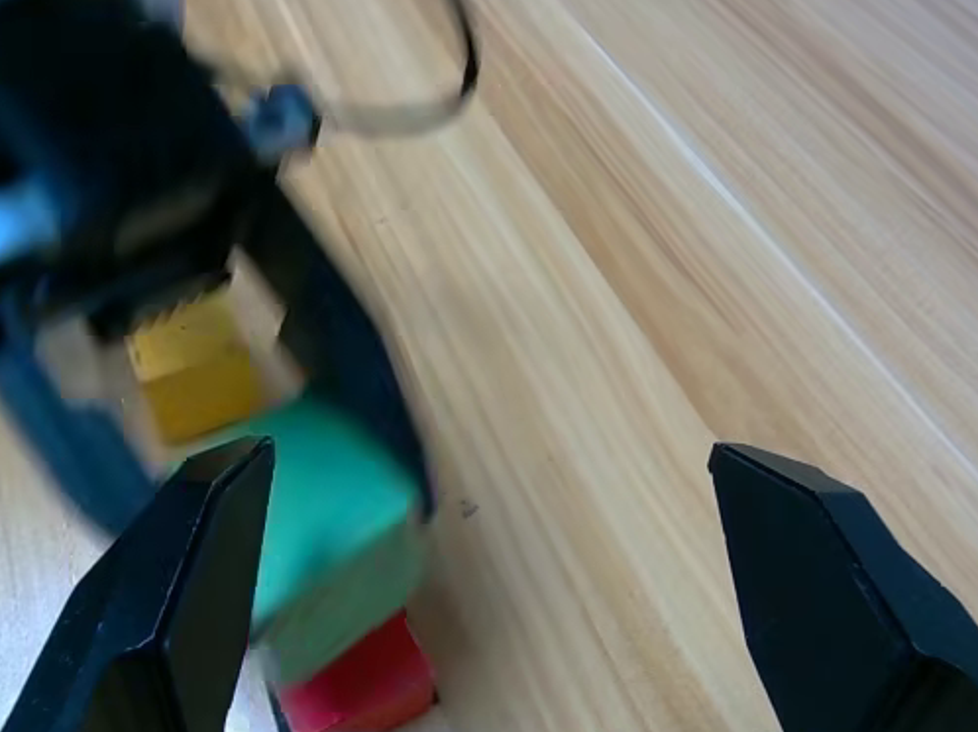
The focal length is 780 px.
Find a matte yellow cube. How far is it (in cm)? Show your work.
Position in the image: (195, 371)
Edge pixels: (142, 390), (245, 349)
Size in pixels = sqrt((245 - 142)**2 + (390 - 349)**2) = 111 px
Physical size ~ 3.9 cm
Depth = focal length * physical size / size in pixels = 780 * 3.9 / 111 = 27.4 cm
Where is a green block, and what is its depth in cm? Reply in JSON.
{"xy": [344, 536], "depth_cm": 16.2}
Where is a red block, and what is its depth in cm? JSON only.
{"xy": [380, 685], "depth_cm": 21.2}
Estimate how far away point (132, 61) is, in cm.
15.0
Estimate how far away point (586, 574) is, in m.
0.265
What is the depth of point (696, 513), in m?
0.278
